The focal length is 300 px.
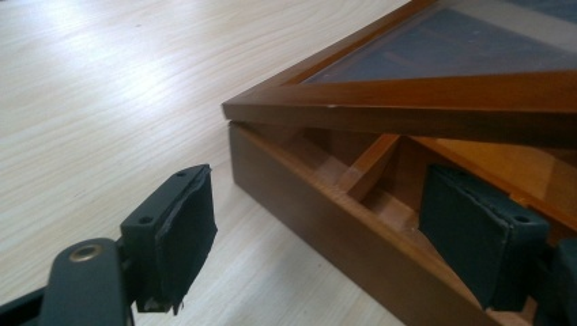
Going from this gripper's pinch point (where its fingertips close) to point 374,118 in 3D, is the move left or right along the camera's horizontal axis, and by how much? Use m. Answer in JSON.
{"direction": "right", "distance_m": 0.019}

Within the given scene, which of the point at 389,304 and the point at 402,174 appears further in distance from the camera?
the point at 402,174

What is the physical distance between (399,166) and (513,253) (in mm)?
104

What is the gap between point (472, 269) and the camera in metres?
0.073

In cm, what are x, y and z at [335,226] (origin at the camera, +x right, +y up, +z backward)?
(2.3, -3.0, -13.8)

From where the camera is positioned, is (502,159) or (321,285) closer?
(321,285)

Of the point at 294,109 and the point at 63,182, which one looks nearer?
the point at 294,109

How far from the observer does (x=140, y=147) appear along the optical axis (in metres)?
0.204

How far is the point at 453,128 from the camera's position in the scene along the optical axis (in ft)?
0.261

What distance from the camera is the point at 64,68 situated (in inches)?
9.88

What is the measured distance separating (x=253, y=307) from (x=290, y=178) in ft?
0.219

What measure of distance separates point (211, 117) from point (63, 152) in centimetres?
10.1

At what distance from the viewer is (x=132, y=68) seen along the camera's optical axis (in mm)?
259

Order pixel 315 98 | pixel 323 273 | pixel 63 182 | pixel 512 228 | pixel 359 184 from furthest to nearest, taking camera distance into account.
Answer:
pixel 63 182, pixel 323 273, pixel 359 184, pixel 315 98, pixel 512 228

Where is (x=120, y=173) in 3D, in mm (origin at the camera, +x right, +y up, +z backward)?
(-108, -7, -189)

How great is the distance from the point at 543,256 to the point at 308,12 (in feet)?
1.210

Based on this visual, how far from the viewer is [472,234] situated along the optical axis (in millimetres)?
72

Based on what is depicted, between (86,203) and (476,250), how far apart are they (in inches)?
7.67

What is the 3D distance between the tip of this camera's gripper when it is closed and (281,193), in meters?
0.047

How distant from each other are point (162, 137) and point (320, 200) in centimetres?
13.4

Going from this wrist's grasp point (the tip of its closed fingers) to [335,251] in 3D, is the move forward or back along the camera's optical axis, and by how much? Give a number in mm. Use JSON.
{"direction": "forward", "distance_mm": 39}

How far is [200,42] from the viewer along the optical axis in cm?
29.6

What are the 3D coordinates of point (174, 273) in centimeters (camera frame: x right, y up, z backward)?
(-2.7, -2.7, -7.0)

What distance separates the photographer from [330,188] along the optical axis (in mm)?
130

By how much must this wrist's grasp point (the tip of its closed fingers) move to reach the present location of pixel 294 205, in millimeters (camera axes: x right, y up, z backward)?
(-7, -16, -41)

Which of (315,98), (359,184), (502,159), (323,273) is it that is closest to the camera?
(315,98)

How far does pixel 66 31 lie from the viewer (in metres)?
0.288
